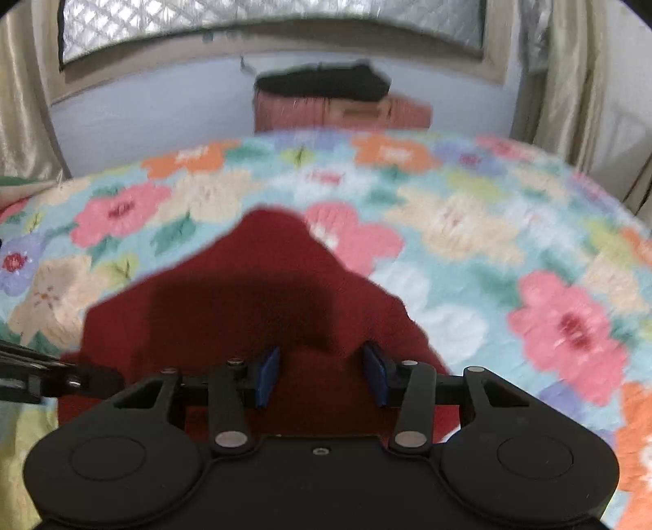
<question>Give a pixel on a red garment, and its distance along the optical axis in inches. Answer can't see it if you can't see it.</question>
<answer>(x=245, y=294), 5.7 inches</answer>
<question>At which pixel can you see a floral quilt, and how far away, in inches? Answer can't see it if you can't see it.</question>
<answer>(x=509, y=253), 11.5 inches</answer>
